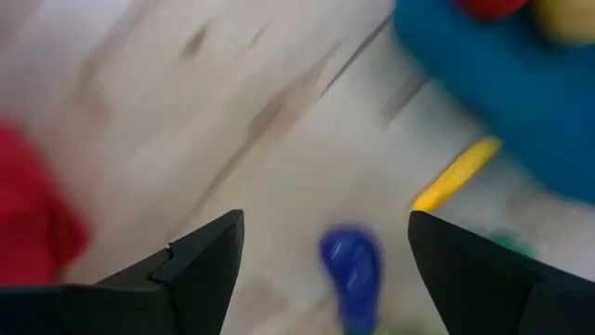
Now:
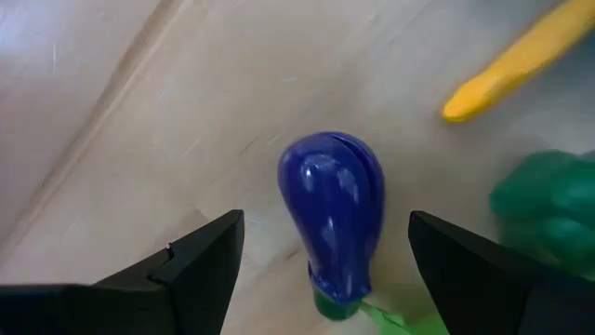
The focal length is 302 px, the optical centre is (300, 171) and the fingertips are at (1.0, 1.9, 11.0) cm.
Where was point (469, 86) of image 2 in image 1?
[423, 196]
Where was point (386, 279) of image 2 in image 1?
[388, 315]
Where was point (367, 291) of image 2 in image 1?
[378, 322]
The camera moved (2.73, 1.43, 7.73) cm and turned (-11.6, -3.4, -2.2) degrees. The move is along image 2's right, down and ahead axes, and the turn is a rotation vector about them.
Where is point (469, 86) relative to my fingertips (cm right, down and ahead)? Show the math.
Match in image 1: (423, 196)
Lens distortion: small
With the camera's turn undone = (423, 196) rotated by (11.6, 3.4, 2.2) degrees = (445, 140)
Shift in y = 140 − 86 = 54 px
Pixels from centre = 140 − 171 = -31 px
Depth = (focal length × move down − pixels from centre × move ahead) ÷ shift = (302 × 1.43 − (-31) × 7.73) ÷ 54 = (431.86 − (-239.63)) ÷ 54 = 671.49 ÷ 54 = 12.4 cm
Right of the camera = (x − centre x) × depth ÷ focal length = (469 − 300) × 12.4 ÷ 302 = 6.9 cm
Down from the camera = (y − centre y) × depth ÷ focal length = (86 − 171) × 12.4 ÷ 302 = -3.5 cm
Offset = (right, down, depth) − fingertips = (6.9, -3.5, 12.4) − (1.0, 1.9, 11.0) = (5.9, -5.4, 1.4) cm
Between the fingers? no
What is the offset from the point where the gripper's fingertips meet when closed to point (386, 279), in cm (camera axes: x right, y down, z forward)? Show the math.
Match in image 1: (388, 315)
Lens distortion: too large to triangulate
Estimated depth ≈ 14.8 cm
Right of the camera = (x − centre x) × depth ÷ focal length = (386 − 300) × 14.8 ÷ 302 = 4.2 cm
Down from the camera = (y − centre y) × depth ÷ focal length = (279 − 171) × 14.8 ÷ 302 = 5.3 cm
Offset = (right, down, depth) − fingertips = (4.2, 5.3, 14.8) − (1.0, 1.9, 11.0) = (3.2, 3.4, 3.8) cm
Between the fingers? no
